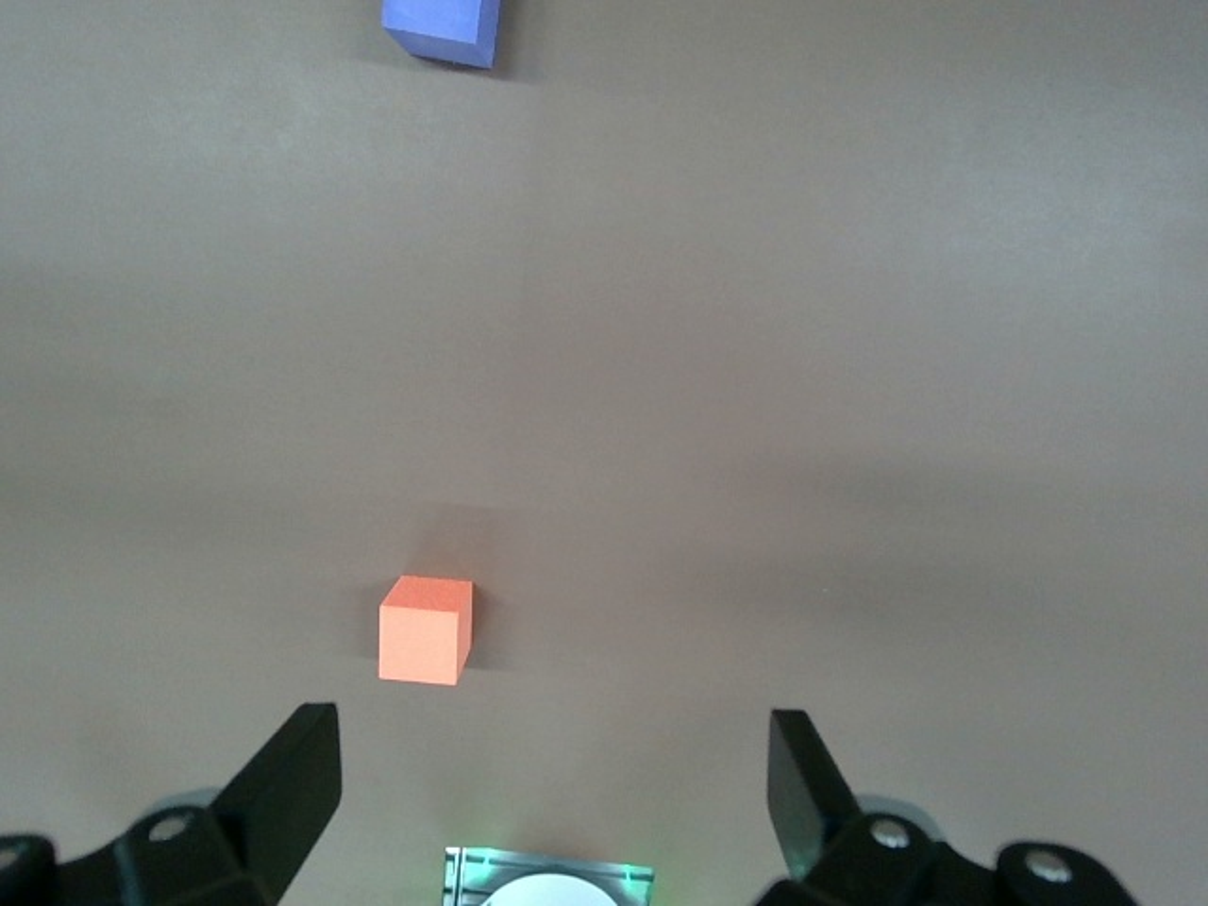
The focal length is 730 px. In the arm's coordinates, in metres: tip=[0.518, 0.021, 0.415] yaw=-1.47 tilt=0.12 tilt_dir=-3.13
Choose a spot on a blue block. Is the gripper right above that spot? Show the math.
Blue block: at (438, 29)
Spot straight below the gripper: (595, 406)
Gap right in the picture ≈ -0.092 m
Gap up in the picture ≈ 0.249 m
Picture right, in the arm's axes = (cos(yaw), sin(yaw)) = (cos(-1.47), sin(-1.47)) = (0.101, -0.995)
Picture up, in the arm's axes = (-sin(yaw), cos(yaw)) = (0.995, 0.101)
Move = gap right × picture right + gap up × picture up = -0.092 × (0.101, -0.995) + 0.249 × (0.995, 0.101) = (0.238, 0.117) m
Target = tip + move = (0.518, 0.021) + (0.238, 0.117) = (0.756, 0.138) m
Distance to move = √(0.238² + 0.117²) = 0.265 m
Lined up (within 0.02 m)? 0.265 ≥ 0.02, so no
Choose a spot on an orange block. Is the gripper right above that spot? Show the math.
Orange block: at (425, 614)
Spot straight below the gripper: (595, 406)
Gap right in the picture ≈ -0.130 m
Gap up in the picture ≈ -0.149 m
Picture right, in the arm's axes = (cos(yaw), sin(yaw)) = (cos(-1.47), sin(-1.47)) = (0.101, -0.995)
Picture up, in the arm's axes = (-sin(yaw), cos(yaw)) = (0.995, 0.101)
Move = gap right × picture right + gap up × picture up = -0.130 × (0.101, -0.995) + (-0.149) × (0.995, 0.101) = (-0.161, 0.114) m
Target = tip + move = (0.518, 0.021) + (-0.161, 0.114) = (0.357, 0.135) m
Distance to move = √((-0.161)² + 0.114²) = 0.197 m
Lined up (within 0.02 m)? 0.197 ≥ 0.02, so no
